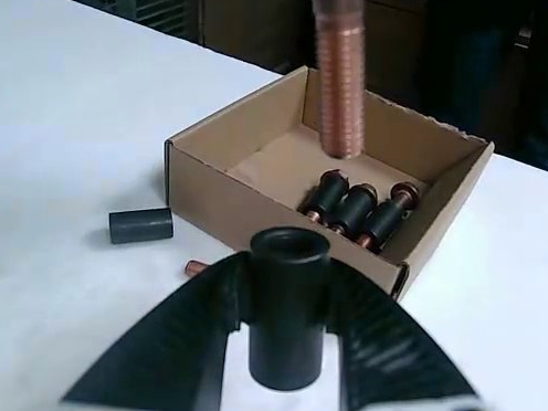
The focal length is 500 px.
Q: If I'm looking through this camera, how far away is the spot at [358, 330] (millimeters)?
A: Around 103 mm.
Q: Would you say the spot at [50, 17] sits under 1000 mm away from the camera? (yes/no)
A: Yes.
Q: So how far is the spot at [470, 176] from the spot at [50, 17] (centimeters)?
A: roughly 45.1 cm
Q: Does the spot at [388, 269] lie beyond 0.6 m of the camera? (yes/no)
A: No.
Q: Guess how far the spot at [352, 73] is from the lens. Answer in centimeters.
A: Around 10.3 cm.
